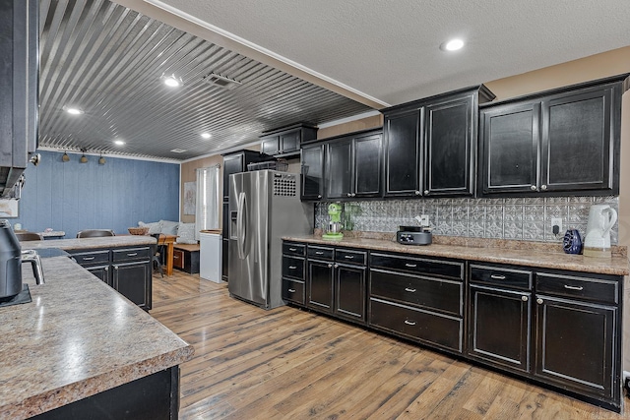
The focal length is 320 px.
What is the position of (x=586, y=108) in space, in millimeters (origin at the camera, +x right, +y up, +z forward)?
(1973, 738, 2344)

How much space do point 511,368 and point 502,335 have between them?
0.23 m

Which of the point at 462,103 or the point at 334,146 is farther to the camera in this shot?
the point at 334,146

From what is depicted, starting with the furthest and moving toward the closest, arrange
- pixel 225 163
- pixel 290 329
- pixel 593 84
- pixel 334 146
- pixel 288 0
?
pixel 225 163
pixel 334 146
pixel 290 329
pixel 593 84
pixel 288 0

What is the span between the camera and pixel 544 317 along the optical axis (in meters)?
2.21

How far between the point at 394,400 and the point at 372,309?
1.13 m

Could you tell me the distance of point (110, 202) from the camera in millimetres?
7680

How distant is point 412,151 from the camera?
3.22 m

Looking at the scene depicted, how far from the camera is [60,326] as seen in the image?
0.95m

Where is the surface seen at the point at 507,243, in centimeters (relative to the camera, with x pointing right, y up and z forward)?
(174, -30, 292)

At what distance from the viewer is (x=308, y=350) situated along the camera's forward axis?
2.84m

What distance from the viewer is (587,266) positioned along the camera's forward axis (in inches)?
80.7

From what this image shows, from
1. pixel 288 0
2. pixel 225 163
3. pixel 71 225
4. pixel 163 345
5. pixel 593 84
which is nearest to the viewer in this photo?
pixel 163 345

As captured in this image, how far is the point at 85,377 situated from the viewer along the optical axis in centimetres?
67

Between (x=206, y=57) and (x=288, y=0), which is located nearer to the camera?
(x=288, y=0)

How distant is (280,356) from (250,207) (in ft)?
6.61

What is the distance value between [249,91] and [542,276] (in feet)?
10.4

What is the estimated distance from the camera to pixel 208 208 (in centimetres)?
723

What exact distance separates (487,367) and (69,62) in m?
4.43

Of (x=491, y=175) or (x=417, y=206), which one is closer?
(x=491, y=175)

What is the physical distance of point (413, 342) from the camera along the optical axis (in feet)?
9.78

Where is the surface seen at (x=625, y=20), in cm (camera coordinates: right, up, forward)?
(199, 122, 206)

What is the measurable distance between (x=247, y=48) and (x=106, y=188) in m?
6.83
